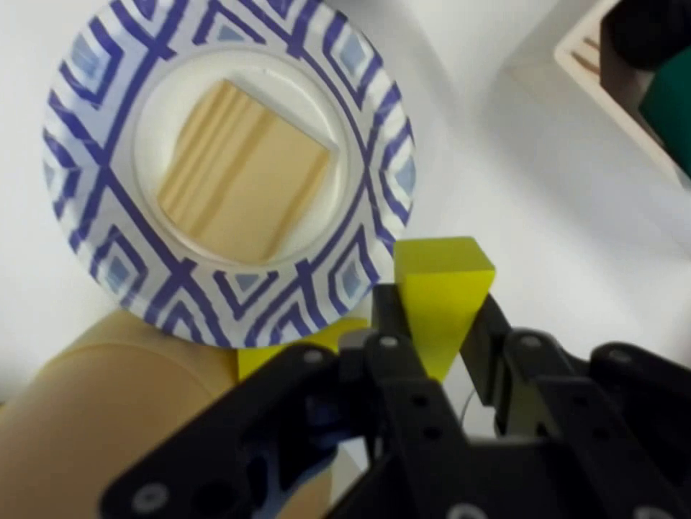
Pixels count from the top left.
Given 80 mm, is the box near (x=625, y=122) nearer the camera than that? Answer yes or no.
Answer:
No.
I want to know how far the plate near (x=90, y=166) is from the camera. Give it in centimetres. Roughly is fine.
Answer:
Maybe 22 cm.
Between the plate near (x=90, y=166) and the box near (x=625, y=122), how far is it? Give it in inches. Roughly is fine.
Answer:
Straight line: 8 in.
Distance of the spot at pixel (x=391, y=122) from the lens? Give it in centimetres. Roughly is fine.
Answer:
It's 20 cm away.
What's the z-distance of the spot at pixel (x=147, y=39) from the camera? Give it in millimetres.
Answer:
The depth is 206 mm.
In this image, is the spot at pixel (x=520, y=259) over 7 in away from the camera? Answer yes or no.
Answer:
Yes.
